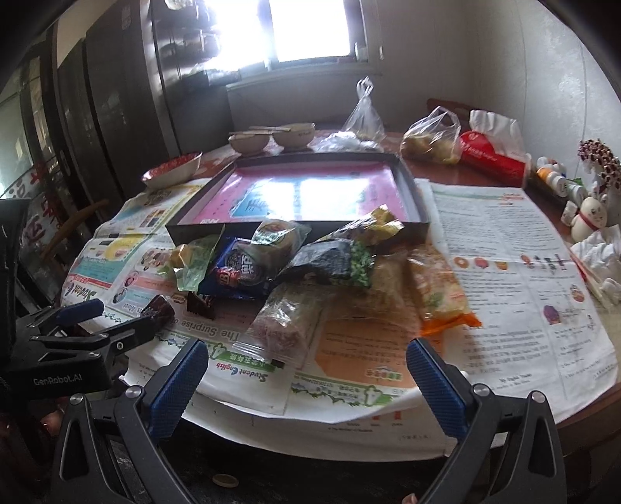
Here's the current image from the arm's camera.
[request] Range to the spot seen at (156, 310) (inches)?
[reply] approximately 7 inches
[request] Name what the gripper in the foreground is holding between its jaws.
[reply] Nothing, its jaws are empty
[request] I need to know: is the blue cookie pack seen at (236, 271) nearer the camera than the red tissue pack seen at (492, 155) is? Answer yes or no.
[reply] yes
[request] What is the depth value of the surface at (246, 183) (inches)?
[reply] approximately 15 inches
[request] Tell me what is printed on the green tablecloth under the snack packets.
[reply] The table isn't covered with a green tablecloth but with mostly white printed sheets that look like newspaper.
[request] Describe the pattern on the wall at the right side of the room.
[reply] The wall is pale with a faint marbled pattern and visible panel seams.
